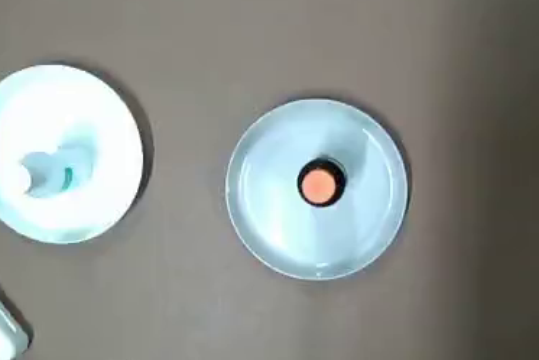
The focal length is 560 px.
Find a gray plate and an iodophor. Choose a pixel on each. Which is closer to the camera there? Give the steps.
Gray plate: at (263, 214), depth ≈ 58.9 cm
Iodophor: at (321, 181), depth ≈ 48.5 cm
Depths: 48.5 < 58.9
Closer to the camera: iodophor
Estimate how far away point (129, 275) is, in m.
0.607
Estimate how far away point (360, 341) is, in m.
0.606
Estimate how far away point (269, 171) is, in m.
0.583
